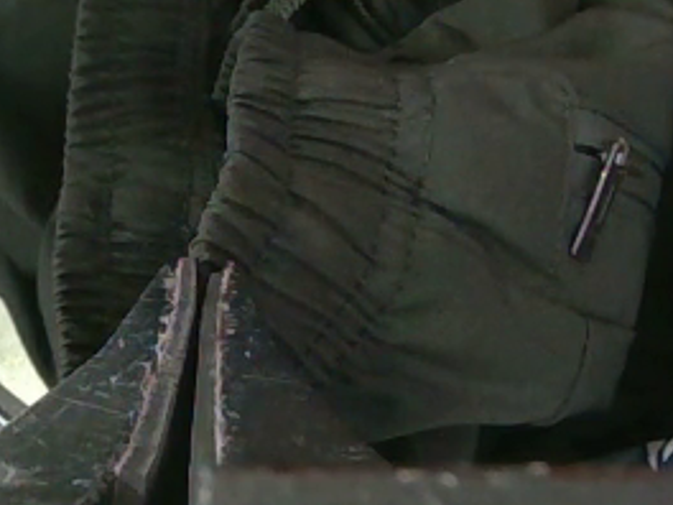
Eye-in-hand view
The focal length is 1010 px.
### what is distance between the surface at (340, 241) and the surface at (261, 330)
67mm

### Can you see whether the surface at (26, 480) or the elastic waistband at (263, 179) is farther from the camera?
The elastic waistband at (263, 179)

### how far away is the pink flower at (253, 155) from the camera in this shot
I can't see the pink flower here.

